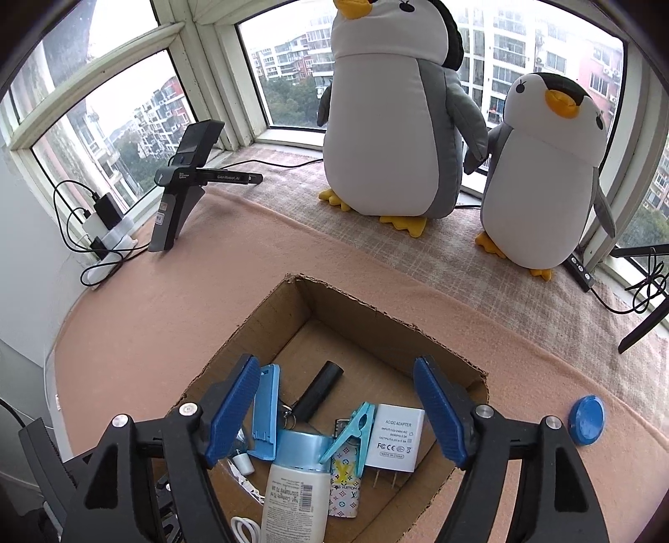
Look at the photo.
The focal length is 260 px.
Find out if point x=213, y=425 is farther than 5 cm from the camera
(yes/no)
yes
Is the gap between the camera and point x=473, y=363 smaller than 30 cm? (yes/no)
yes
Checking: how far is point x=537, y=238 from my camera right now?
20 cm
